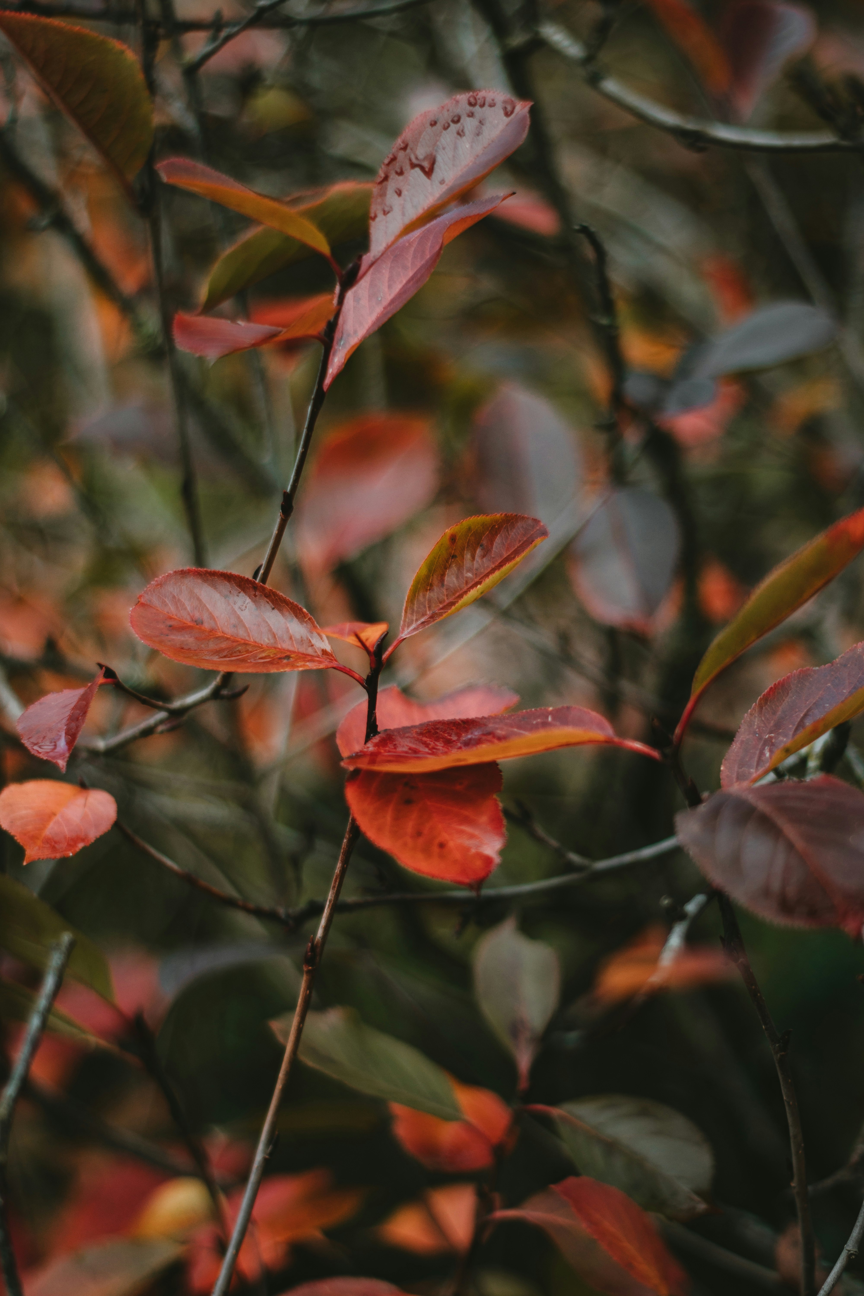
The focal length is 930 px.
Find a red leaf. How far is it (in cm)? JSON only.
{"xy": [487, 740], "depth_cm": 15.4}
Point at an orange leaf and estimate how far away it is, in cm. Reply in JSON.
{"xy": [434, 819], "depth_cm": 16.1}
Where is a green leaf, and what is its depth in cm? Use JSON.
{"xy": [639, 1151], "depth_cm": 22.1}
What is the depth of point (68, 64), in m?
0.18
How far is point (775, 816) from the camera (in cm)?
14.3
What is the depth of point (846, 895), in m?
0.13
